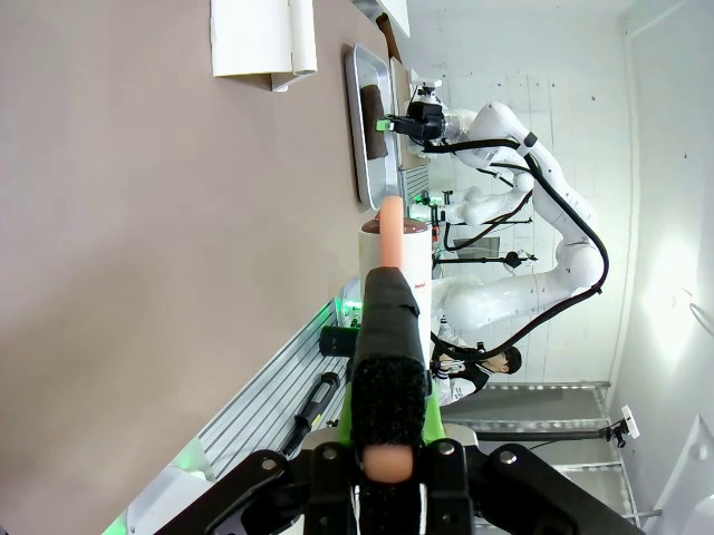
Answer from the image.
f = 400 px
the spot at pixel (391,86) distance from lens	101.7 centimeters.
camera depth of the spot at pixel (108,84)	24.4 centimeters.
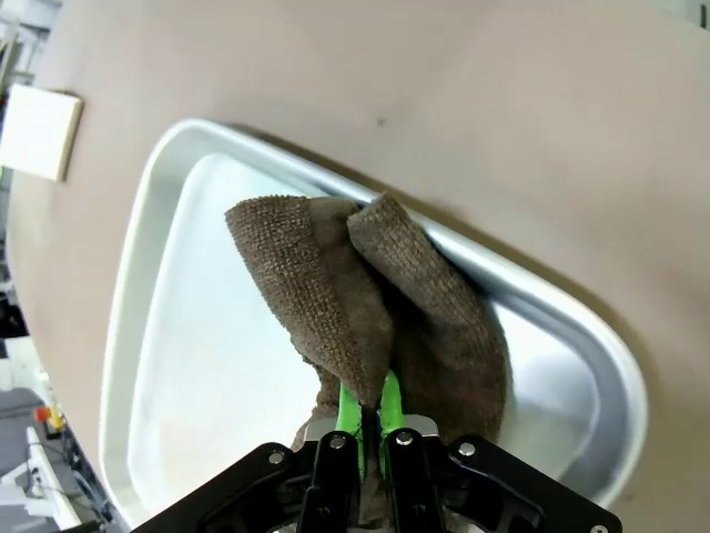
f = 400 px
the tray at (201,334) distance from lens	24.4 centimeters.
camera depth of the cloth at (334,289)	12.3 centimeters.
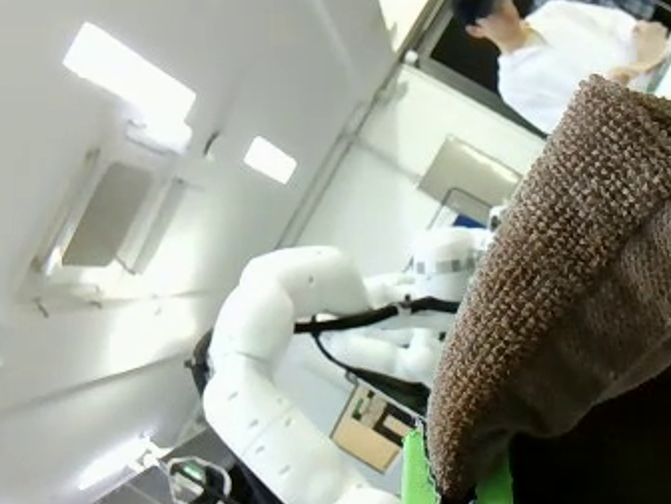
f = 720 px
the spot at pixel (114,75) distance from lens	272.6 centimeters.
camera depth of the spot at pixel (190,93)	334.2 centimeters.
